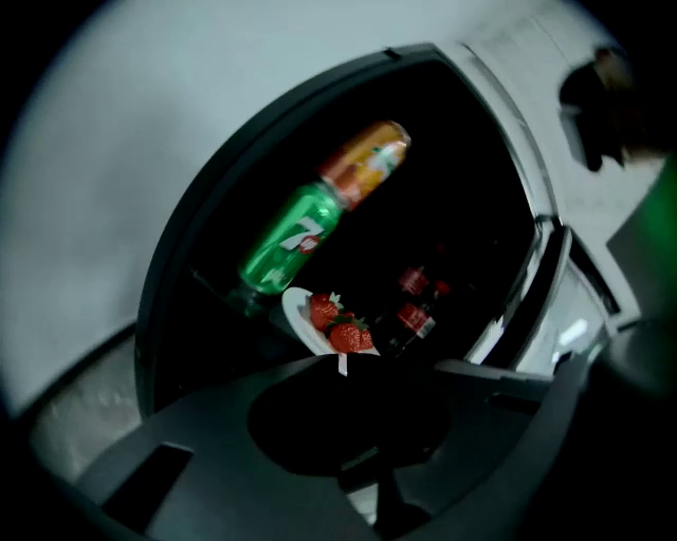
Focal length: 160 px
Prompt: In terms of distance to the camera, which is greater: the spot at [277, 247] or the spot at [405, 327]?
Response: the spot at [405, 327]

Prompt: Which of the spot at [191, 272] and the spot at [419, 287] is at the greater distance from the camera?
Response: the spot at [419, 287]

Prompt: More than 0.036 m between the camera and the spot at [215, 197]?
Response: yes

Prompt: How far is the spot at [220, 182] from me, looking through this camera? No need to be exact.
Response: 0.08 m

Prompt: distance from camera to the spot at [217, 169]? No need to be exact.
Response: 0.08 m

